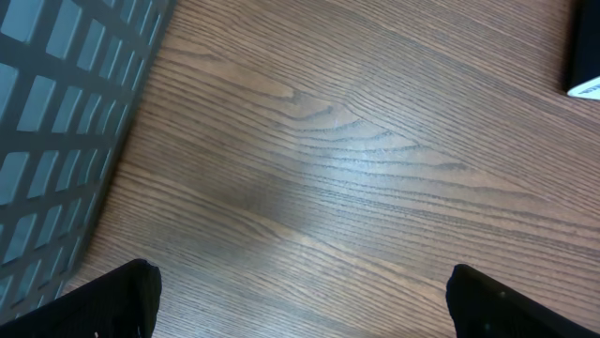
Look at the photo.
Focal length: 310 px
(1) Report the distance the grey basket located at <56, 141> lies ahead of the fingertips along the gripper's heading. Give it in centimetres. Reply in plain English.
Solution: The grey basket located at <56, 141> lies ahead of the gripper tips, along the gripper axis, by 8.0 centimetres.
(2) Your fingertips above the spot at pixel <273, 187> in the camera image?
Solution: No.
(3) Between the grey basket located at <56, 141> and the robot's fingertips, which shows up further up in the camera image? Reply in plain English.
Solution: The grey basket located at <56, 141> is further up in the camera image.
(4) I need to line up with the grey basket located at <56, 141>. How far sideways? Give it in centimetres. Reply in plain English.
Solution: The lateral shift required before the jaws line up with the grey basket located at <56, 141> is 12.9 centimetres left.
